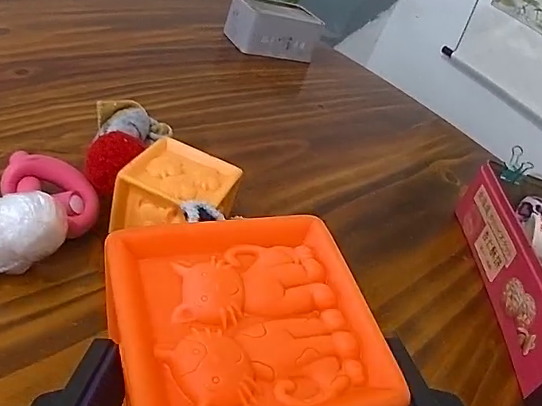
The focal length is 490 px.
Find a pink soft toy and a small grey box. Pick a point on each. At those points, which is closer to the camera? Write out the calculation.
Pink soft toy: at (29, 172), depth: about 27.1 cm
Small grey box: at (263, 28), depth: about 57.9 cm
Compare the depths: 27.1 < 57.9
Closer: pink soft toy
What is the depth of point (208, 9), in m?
0.710
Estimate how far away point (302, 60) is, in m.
0.629
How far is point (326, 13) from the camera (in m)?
1.541
